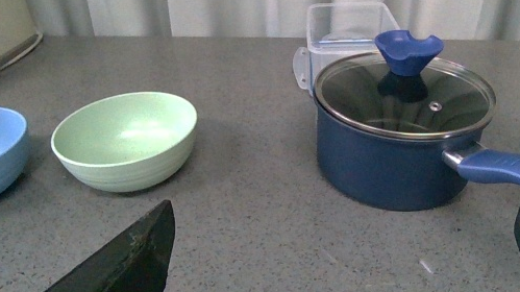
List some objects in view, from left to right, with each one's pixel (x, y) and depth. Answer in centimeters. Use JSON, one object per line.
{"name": "light green bowl", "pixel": [128, 142], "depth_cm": 46.1}
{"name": "clear plastic container", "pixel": [335, 31], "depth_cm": 75.5}

